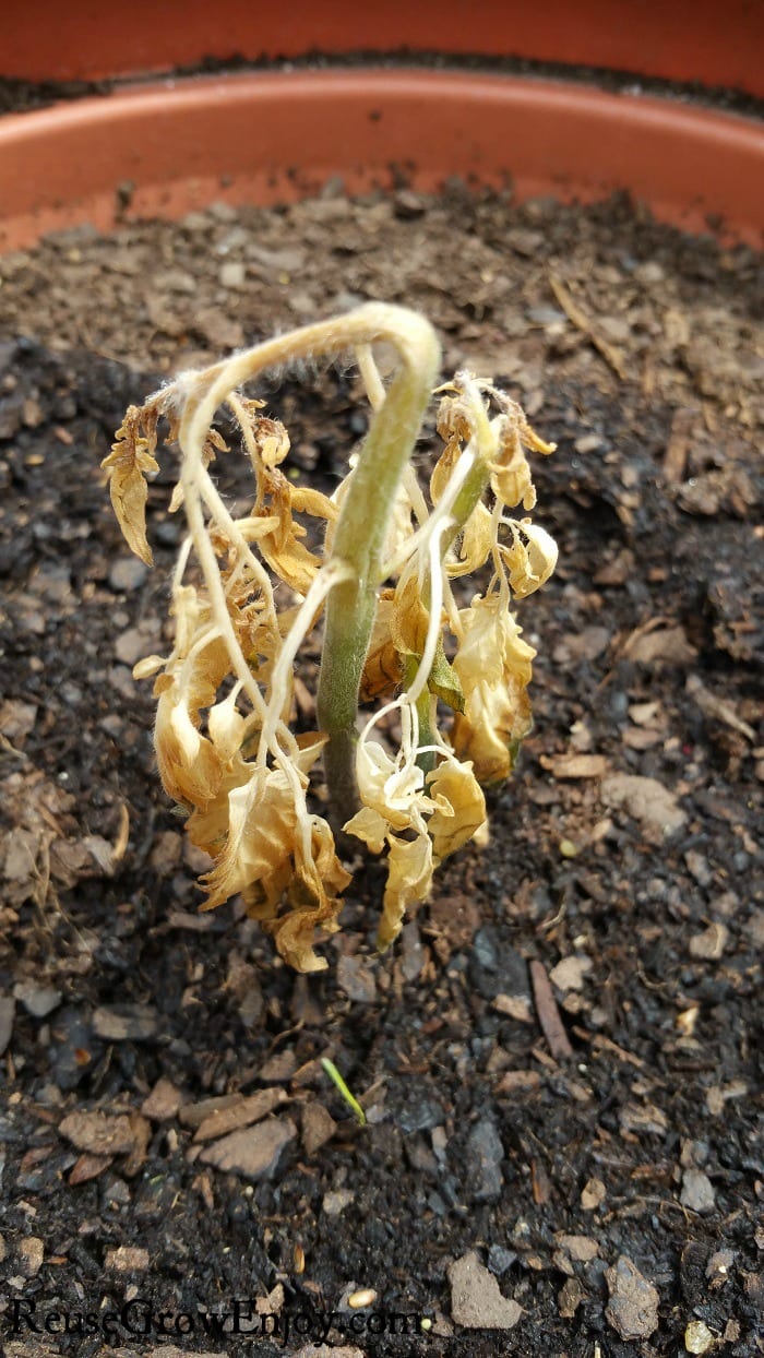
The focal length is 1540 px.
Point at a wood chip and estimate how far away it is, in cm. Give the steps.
Location: (548, 1013)
Opposite edges: (534, 961), (563, 1059)
Span in the image = sqrt((563 - 534)^2 + (1059 - 961)^2) = 102 px
Actual span ≈ 2.2 cm
Distance = focal length * actual span / span in the image = 1540 * 2.2 / 102 = 33.2 cm
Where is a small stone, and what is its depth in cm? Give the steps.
Location: (251, 1150)
Opposite edges: (207, 1164), (296, 1133)
Span in the image = sqrt((296 - 207)^2 + (1164 - 1133)^2) = 94 px
Actual span ≈ 1.9 cm
Distance = focal length * actual span / span in the image = 1540 * 1.9 / 94 = 31.1 cm
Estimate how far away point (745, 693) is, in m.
0.383
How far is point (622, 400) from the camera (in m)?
0.440
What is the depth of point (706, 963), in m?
0.339
